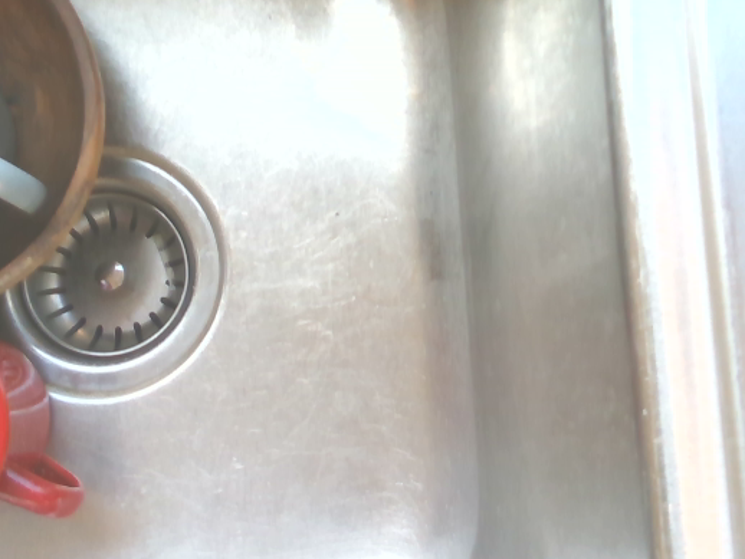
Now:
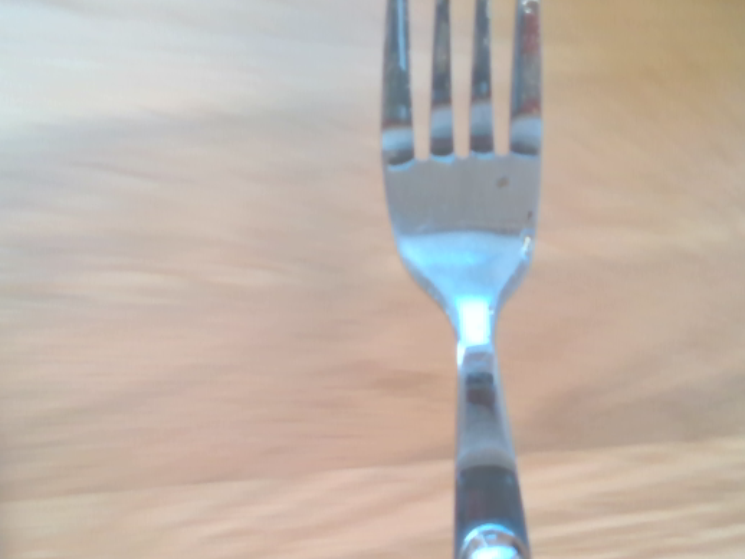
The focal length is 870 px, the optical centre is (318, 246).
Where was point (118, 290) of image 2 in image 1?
out of view
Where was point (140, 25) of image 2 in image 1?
out of view
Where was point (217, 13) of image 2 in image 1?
out of view
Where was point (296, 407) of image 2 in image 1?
out of view
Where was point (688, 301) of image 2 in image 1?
out of view
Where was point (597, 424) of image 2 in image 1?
out of view
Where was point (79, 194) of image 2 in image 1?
out of view
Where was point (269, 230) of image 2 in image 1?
out of view
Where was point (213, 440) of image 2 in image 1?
out of view
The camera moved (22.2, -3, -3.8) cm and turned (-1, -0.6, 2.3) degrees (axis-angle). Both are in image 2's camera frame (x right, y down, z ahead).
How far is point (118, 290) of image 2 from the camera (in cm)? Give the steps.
Same point in image 1: out of view, so can't triangulate
Depth ≈ 23.1 cm
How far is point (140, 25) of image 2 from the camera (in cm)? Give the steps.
Same point in image 1: out of view, so can't triangulate
Depth ≈ 22.9 cm
